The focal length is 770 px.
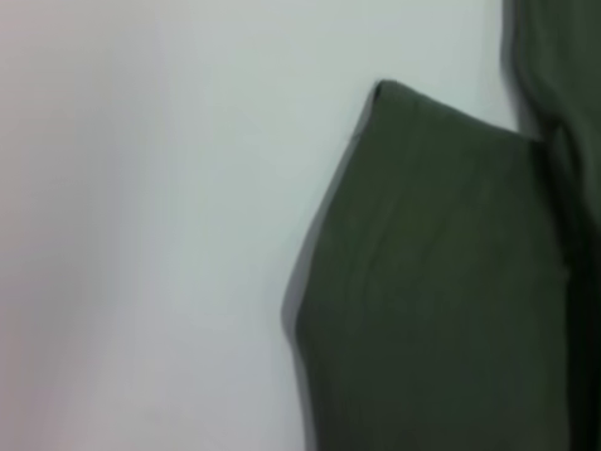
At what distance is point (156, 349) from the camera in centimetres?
20.2

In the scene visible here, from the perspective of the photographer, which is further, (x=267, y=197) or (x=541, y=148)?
(x=541, y=148)

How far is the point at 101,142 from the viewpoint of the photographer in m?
0.21

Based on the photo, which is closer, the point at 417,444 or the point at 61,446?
the point at 61,446

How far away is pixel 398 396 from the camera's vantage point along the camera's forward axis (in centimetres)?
22.3

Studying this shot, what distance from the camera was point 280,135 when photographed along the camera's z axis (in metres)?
0.23

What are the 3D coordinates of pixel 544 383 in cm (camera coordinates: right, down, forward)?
(7.6, 4.9, 24.1)

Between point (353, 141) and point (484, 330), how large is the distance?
7.2 cm

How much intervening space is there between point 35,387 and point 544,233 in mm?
164

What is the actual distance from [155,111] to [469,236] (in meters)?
0.11

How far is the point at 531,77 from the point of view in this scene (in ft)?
0.89

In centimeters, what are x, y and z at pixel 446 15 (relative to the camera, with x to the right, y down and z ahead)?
(5.2, -7.4, 27.1)

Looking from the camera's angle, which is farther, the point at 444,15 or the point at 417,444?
the point at 444,15

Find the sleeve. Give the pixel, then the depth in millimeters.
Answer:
(442,306), 236 millimeters

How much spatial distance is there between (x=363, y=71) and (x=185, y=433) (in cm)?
12.7

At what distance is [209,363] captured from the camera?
20.6 cm

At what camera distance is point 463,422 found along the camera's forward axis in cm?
22.7

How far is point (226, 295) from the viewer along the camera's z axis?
8.38 inches
